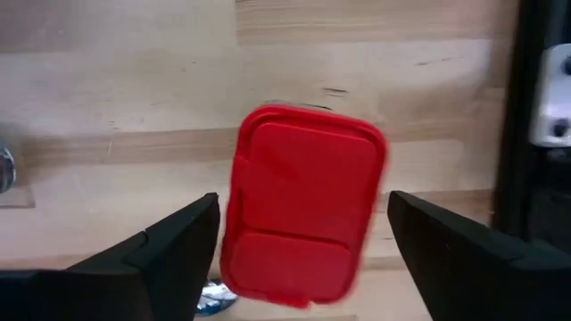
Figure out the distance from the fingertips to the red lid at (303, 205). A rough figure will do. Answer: Roughly 2cm.
